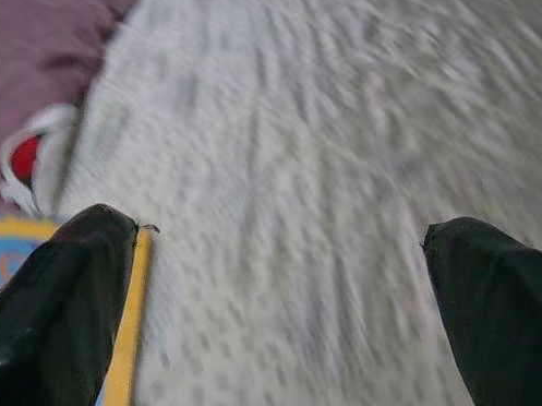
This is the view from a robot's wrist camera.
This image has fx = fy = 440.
point (440,144) distance from lens: 48.4 cm.
which nearer point (334,100) vs point (454,21): Point (334,100).
point (264,70) z-depth: 55.0 cm.
more remote of point (301,347) and point (280,60): Point (280,60).
point (313,309) z distance from camera: 34.0 cm.
